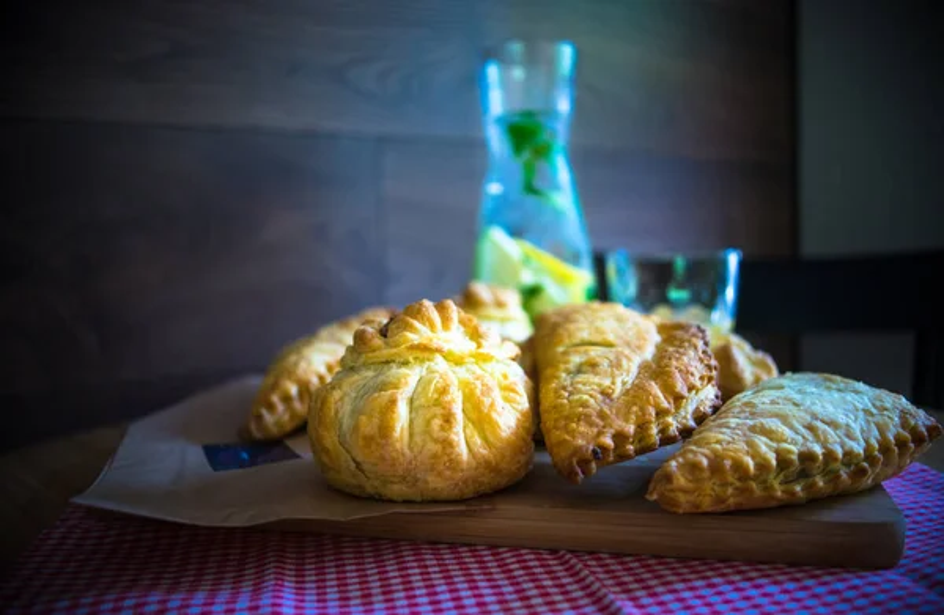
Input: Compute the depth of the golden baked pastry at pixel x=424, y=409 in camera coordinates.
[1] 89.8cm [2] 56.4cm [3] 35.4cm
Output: 2
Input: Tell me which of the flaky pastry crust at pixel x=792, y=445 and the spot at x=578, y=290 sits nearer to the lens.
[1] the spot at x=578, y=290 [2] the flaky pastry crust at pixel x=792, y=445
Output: 2
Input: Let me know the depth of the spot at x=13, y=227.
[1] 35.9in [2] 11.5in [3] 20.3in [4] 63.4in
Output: 1
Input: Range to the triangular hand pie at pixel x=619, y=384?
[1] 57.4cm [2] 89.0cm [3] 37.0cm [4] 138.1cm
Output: 1
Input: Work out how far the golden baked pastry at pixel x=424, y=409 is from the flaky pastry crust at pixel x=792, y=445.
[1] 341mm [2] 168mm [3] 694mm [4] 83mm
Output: 2
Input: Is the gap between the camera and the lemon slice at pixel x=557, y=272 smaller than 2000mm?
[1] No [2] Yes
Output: 2
